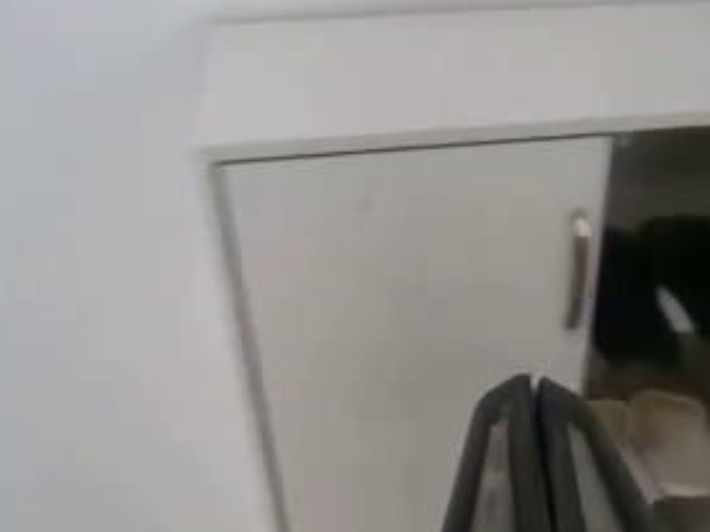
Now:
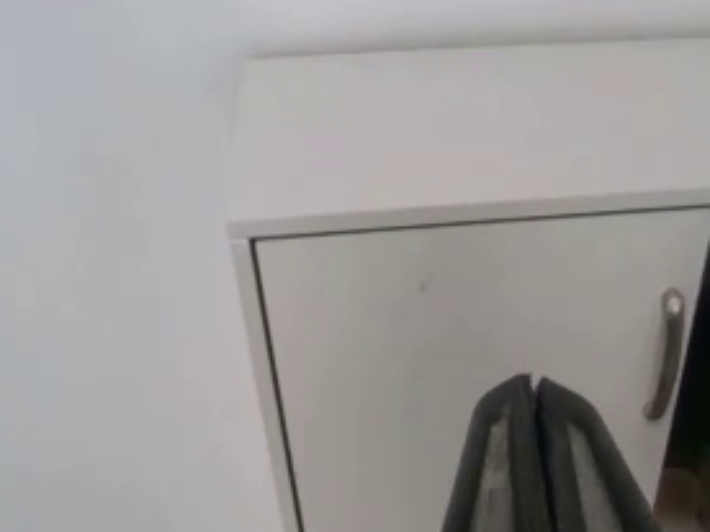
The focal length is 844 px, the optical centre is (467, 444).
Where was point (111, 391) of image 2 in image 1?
[93, 338]
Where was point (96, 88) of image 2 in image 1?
[76, 54]
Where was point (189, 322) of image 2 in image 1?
[163, 271]
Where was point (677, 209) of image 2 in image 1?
[580, 137]
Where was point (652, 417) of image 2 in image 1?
[569, 327]
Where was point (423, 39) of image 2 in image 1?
[367, 9]
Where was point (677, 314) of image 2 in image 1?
[585, 234]
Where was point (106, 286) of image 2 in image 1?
[87, 238]
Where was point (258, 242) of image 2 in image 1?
[224, 166]
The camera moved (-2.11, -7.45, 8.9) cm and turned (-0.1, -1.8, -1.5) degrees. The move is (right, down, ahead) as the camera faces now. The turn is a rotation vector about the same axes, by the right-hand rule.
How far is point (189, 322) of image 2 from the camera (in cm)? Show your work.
In image 1: (163, 271)
Lens distortion: small
Without the rotation = (163, 271) rotated by (0.1, 1.8, 1.5) degrees = (197, 264)
Disparity in y = 264 - 322 = -58 px
Pixels from centre = 264 - 444 = -180 px
Depth = (focal length · move down - pixels from centre · move ahead) / disparity = (844 · (-7.45) - (-180) · 8.9) / (-58) = (-6287.8 - (-1602)) / (-58) = -4685.8 / (-58) = 80.8 cm
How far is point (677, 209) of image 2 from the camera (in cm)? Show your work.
In image 1: (580, 137)
Lens distortion: small
Without the rotation = (580, 137) rotated by (0.1, 1.8, 1.5) degrees = (615, 137)
Disparity in y = 137 - 209 = -72 px
Pixels from centre = 137 - 444 = -307 px
Depth = (focal length · move down - pixels from centre · move ahead) / disparity = (844 · (-7.45) - (-307) · 8.9) / (-72) = (-6287.8 - (-2732.3)) / (-72) = -3555.5 / (-72) = 49.4 cm
